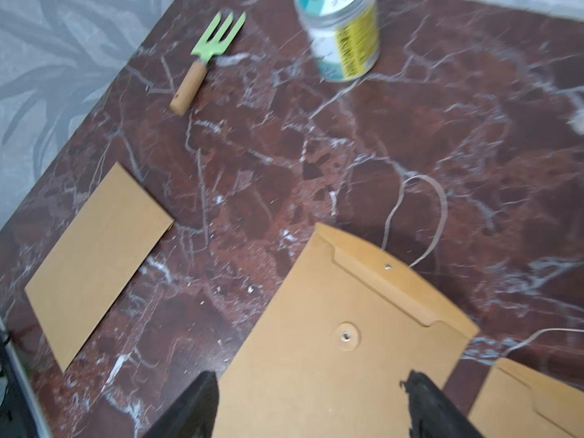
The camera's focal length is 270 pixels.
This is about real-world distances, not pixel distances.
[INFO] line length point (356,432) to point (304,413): 50 mm
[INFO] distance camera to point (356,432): 233 mm
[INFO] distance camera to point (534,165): 244 mm
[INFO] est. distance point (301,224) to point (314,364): 137 mm
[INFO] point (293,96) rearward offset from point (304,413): 124 mm
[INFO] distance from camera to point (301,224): 315 mm
